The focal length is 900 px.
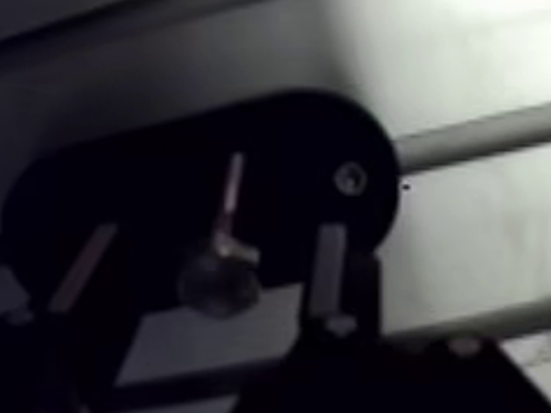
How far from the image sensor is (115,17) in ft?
0.728

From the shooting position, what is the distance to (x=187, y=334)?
9.42 inches

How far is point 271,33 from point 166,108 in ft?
0.107

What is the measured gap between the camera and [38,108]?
22.7cm

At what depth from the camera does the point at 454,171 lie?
21.6 cm

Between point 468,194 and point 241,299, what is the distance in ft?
0.233

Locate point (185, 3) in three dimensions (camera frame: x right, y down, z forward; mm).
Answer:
(-23, -50, 218)

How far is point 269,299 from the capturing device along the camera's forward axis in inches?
9.16

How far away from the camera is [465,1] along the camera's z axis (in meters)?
0.204

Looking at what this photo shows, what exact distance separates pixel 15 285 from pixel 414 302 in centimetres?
10.9

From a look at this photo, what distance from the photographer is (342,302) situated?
0.482 ft

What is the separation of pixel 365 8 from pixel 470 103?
34 mm

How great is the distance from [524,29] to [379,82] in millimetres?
37

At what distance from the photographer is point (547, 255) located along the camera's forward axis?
0.716ft

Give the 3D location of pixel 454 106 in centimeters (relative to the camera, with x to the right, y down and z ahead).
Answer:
(4.3, -2.4, 21.1)

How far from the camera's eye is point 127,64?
220 mm

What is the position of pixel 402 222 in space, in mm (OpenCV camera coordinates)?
(32, 4, 221)
